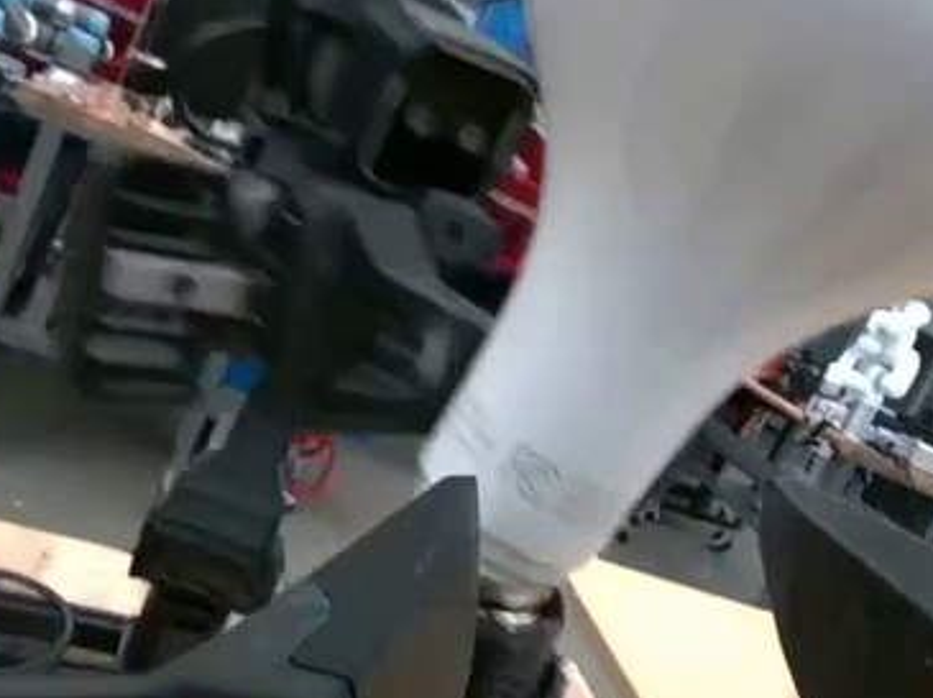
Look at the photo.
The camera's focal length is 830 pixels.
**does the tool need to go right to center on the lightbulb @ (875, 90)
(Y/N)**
Y

